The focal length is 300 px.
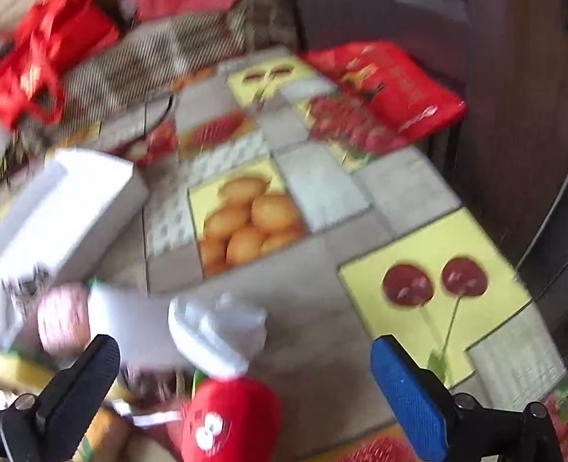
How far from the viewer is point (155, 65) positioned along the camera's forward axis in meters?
0.569

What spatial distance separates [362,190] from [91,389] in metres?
0.252

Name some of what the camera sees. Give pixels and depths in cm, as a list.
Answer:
- red bag [387, 87]: 54.3 cm
- red apple plush [231, 433]: 12.0 cm

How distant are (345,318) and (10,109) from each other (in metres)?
0.817

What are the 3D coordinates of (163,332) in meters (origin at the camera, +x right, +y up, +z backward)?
(-0.070, -0.059, -0.160)

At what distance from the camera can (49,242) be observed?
1.042ft

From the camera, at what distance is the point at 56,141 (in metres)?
0.605

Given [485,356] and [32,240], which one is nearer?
[485,356]

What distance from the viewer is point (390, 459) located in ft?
0.459

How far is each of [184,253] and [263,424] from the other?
181 millimetres

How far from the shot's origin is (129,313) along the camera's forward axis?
15.5cm

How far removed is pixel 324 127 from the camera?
0.335 m

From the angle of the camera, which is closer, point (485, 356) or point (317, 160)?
point (485, 356)

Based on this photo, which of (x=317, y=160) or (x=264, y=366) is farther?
(x=317, y=160)

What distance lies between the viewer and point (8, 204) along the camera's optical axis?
0.441 meters

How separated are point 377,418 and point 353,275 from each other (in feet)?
0.348

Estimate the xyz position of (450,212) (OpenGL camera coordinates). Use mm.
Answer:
(145, 18, -235)

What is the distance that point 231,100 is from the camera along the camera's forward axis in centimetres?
42.6
